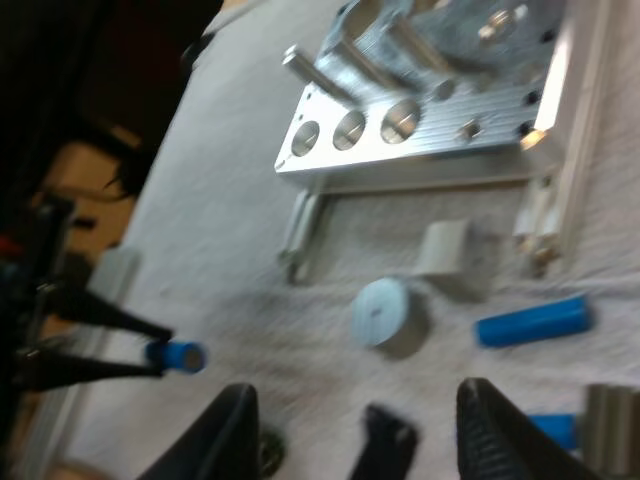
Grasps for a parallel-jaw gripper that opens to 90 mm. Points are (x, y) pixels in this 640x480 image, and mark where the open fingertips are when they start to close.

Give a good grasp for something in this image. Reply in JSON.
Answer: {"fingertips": [[372, 367], [421, 279]]}

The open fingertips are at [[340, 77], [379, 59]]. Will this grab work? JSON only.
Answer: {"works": true}

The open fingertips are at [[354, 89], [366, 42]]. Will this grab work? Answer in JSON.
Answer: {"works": true}

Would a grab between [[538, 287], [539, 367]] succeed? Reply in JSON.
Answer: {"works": true}

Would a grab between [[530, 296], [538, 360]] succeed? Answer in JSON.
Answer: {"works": true}

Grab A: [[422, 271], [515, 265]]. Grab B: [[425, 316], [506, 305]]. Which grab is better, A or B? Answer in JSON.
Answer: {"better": "A", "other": "slips"}

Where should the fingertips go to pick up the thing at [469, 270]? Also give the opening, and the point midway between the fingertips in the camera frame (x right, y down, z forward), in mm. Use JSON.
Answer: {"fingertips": [[460, 315], [497, 223]], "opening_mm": 65, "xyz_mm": [97, 12, 391]}

